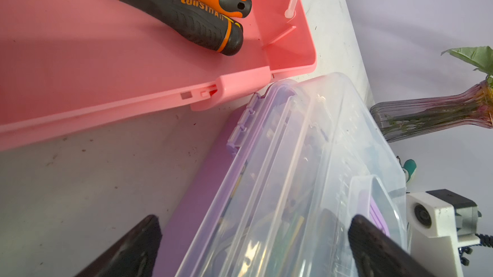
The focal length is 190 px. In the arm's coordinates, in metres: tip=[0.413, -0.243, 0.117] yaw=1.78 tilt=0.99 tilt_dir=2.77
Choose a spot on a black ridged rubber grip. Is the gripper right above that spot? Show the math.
Black ridged rubber grip: pixel (195, 17)
Where the gripper would land: (187, 206)
Offset right in the picture ≈ -0.022 m (measured in the arm's xy plane; from this camera angle, the point appears right of the landing spot)
Offset up in the picture ≈ 0.150 m
Picture right, in the arm's axes = (cos(yaw), sin(yaw)) = (cos(1.78), sin(1.78)) = (-0.208, 0.978)
Picture up, in the arm's axes = (-sin(yaw), cos(yaw)) = (-0.978, -0.208)
Move = offset right × picture right + offset up × picture up = -0.022 × (-0.208, 0.978) + 0.150 × (-0.978, -0.208) = (-0.142, -0.053) m
Goal = tip + move = (0.413, -0.243) + (-0.142, -0.053) = (0.271, -0.296) m
Distance to move = √((-0.142)² + (-0.053)²) = 0.152 m
Lined up (within 0.02 m)? 0.152 ≥ 0.02, so no
